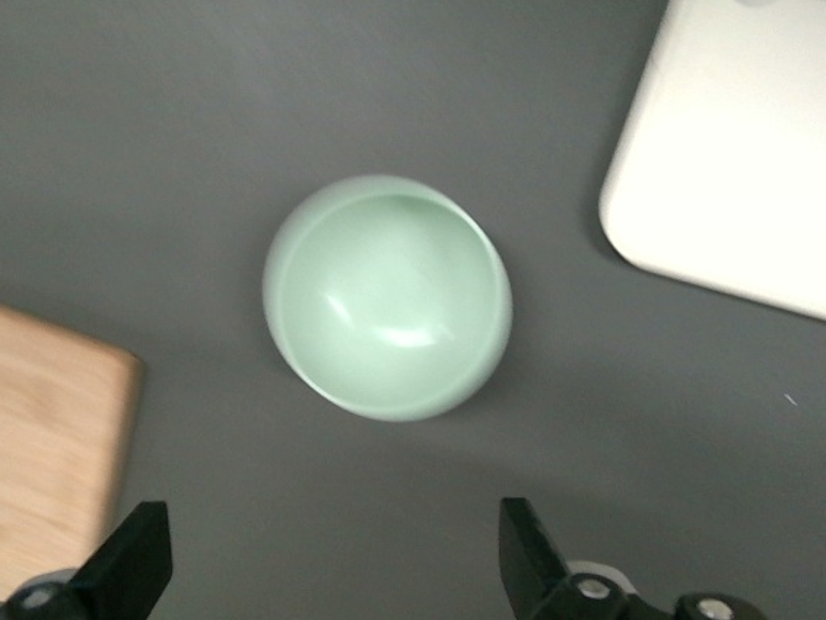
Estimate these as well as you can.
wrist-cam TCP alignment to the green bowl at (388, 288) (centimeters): right by 2 and up by 7
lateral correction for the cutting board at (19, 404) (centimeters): left by 25
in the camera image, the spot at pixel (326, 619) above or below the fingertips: below
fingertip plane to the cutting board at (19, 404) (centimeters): 25
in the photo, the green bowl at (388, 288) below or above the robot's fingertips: above
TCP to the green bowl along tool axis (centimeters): 21
